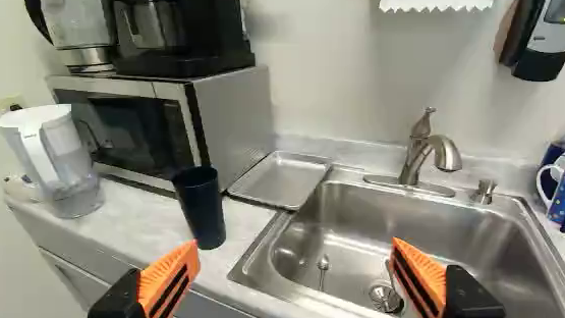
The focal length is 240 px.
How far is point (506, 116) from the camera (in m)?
0.663
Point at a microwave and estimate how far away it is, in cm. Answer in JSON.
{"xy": [129, 129], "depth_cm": 62.8}
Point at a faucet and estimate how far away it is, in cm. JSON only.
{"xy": [422, 151], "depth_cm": 62.2}
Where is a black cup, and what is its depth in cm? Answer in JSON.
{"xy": [200, 207], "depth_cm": 47.5}
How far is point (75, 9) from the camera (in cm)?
57.4
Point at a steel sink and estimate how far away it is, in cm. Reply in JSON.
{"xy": [365, 241], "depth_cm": 80.5}
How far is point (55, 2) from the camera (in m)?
0.557
